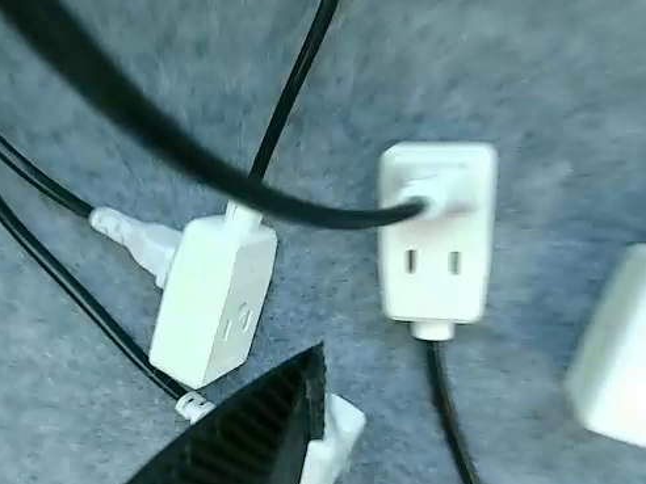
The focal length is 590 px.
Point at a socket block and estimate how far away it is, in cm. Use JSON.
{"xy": [435, 277], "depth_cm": 16.0}
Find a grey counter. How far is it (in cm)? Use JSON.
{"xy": [563, 87], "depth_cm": 15.9}
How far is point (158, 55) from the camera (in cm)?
17.7
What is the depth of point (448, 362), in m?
0.187
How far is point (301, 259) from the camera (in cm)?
18.6
